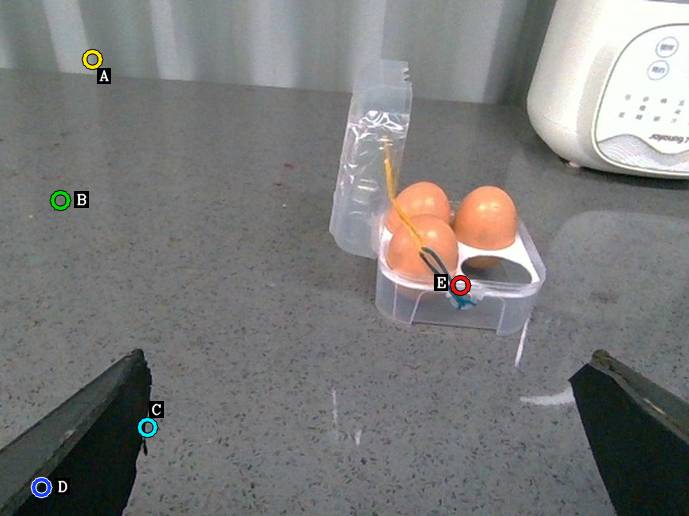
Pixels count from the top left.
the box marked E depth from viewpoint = 30.1 centimeters
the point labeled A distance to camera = 74.7 centimeters
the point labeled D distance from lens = 6.4 centimeters
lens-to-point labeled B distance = 42.0 centimeters
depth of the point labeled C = 24.0 centimeters
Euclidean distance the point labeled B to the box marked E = 33.1 centimeters
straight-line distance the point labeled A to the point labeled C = 69.0 centimeters
